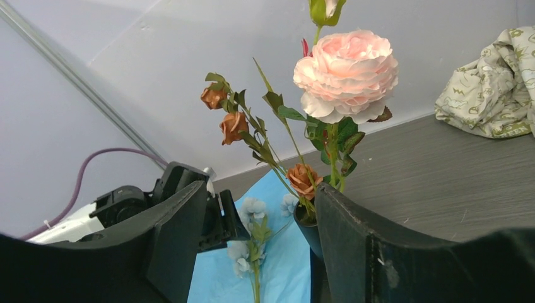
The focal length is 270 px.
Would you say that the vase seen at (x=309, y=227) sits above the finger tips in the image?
No.
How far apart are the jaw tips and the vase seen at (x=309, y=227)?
0.237 m.
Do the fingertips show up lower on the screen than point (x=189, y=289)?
No.
